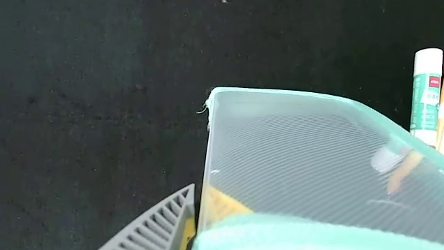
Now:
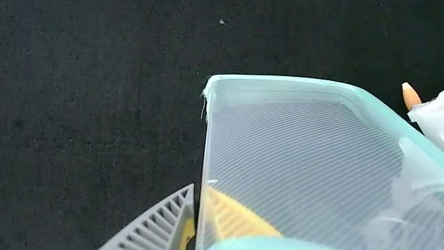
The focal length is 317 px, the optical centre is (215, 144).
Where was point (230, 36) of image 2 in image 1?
[232, 14]
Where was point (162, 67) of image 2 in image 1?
[166, 45]
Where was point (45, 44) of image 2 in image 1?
[53, 23]
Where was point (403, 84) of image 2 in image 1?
moved
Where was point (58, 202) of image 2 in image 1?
[73, 173]
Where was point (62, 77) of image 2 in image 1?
[71, 56]
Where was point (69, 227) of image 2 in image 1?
[84, 196]
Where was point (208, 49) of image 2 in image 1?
[211, 28]
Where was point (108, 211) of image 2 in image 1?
[119, 182]
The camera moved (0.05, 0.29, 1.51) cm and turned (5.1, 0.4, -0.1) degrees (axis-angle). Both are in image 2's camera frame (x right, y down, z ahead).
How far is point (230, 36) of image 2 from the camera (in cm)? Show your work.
In image 1: (232, 14)
Lens distortion: small
Without the rotation = (232, 14) rotated by (-5.1, -0.4, 0.1) degrees = (229, 46)
Disparity in y = 46 − 36 = 10 px
Pixels from centre = 46 − 144 = -98 px
Depth = (focal length × move down − pixels from centre × move ahead) ÷ disparity = (317 × 0.29 − (-98) × 1.51) ÷ 10 = (91.93 − (-147.98)) ÷ 10 = 239.91 ÷ 10 = 24.0 cm
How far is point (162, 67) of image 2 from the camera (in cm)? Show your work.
In image 1: (166, 45)
Lens distortion: small
Without the rotation = (166, 45) rotated by (-5.1, -0.4, 0.1) degrees = (165, 75)
Disparity in y = 75 − 67 = 8 px, too small to triangulate
Estimated depth ≈ 23.1 cm
